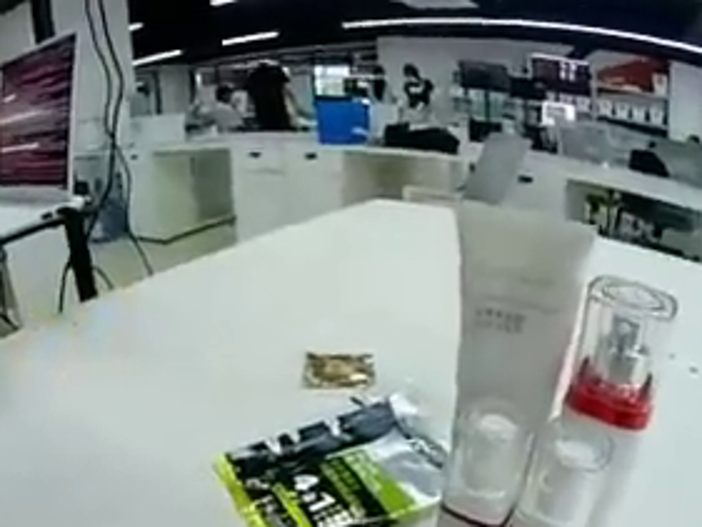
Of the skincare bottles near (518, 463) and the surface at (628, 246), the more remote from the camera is the surface at (628, 246).
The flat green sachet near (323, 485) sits 313 mm from the camera.
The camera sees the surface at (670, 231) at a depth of 3001 mm.
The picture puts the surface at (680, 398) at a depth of 442 mm.
